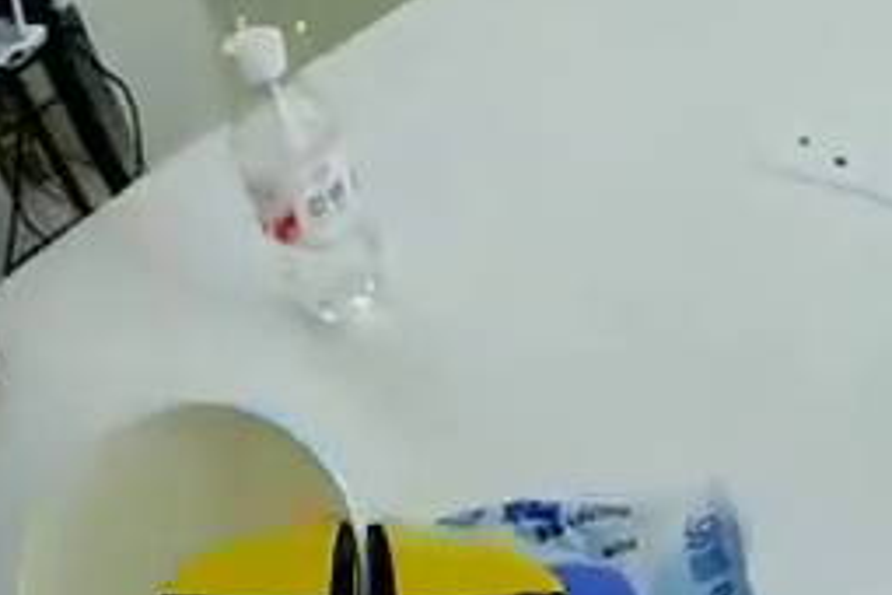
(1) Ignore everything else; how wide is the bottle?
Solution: 0.055m
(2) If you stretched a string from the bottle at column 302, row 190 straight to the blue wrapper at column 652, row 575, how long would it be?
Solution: 0.257m
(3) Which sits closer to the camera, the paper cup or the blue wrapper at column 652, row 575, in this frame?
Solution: The paper cup
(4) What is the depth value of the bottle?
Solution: 0.392m
